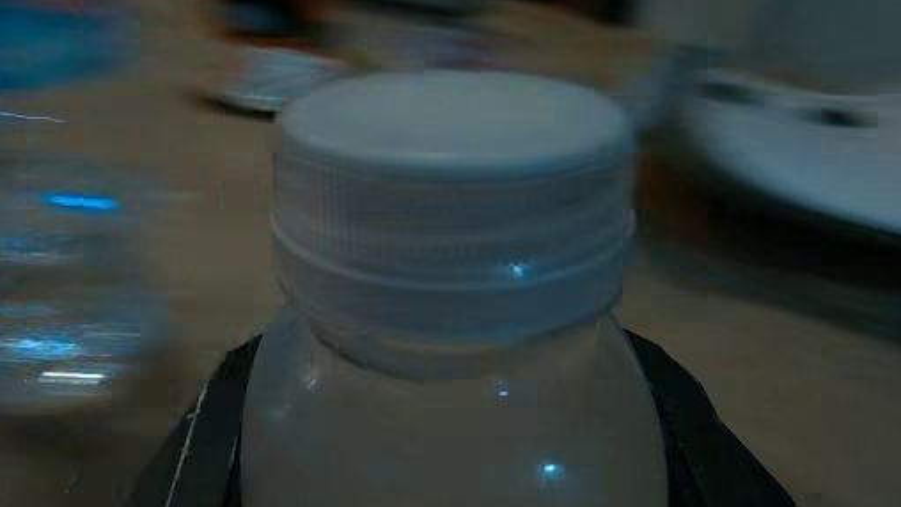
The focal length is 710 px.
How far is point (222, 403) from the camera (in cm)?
7.5
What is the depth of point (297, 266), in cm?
6.4
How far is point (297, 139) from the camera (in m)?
0.062
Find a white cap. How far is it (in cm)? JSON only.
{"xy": [456, 202], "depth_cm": 5.6}
